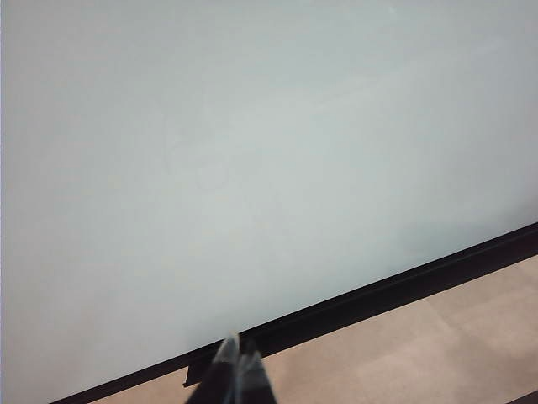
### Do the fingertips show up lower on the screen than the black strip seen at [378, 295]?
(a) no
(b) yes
b

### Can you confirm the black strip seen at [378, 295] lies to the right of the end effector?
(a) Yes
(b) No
a

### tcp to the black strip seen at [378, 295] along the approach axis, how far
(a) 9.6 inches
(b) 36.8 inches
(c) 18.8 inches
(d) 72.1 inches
a

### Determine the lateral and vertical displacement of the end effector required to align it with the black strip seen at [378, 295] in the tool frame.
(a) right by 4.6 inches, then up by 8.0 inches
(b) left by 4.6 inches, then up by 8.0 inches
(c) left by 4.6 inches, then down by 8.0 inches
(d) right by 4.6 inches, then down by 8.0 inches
d

